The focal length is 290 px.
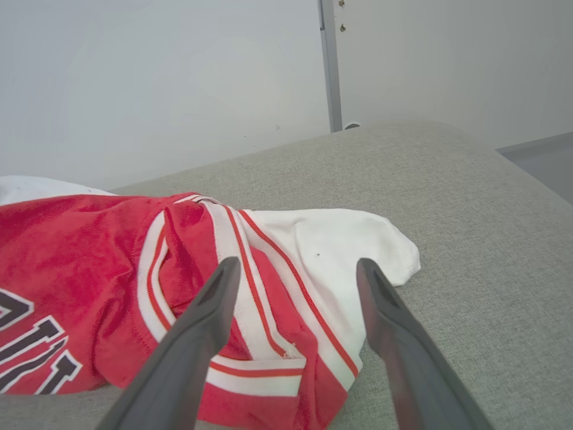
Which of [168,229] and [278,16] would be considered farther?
[278,16]

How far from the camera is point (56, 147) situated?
50.5cm

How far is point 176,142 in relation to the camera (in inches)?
21.15

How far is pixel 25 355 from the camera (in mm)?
159

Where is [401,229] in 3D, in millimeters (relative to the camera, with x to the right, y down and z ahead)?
(96, 12, 244)

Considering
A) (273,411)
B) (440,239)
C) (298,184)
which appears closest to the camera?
(273,411)

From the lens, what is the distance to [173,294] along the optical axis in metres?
0.180

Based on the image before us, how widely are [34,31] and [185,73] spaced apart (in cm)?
20.1

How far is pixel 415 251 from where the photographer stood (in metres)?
0.195

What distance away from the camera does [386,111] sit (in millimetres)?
599

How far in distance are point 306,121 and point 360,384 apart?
1.565 ft

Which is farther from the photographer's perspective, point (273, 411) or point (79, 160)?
point (79, 160)

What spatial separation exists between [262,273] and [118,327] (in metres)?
0.087

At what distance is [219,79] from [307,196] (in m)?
0.305

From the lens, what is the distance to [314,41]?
1.566ft

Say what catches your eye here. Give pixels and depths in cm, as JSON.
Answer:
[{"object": "garment", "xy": [61, 257], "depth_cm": 18.3}]

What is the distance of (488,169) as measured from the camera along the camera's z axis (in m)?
0.281

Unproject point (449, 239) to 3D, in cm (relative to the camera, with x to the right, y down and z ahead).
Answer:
(12.8, 1.9, 22.9)
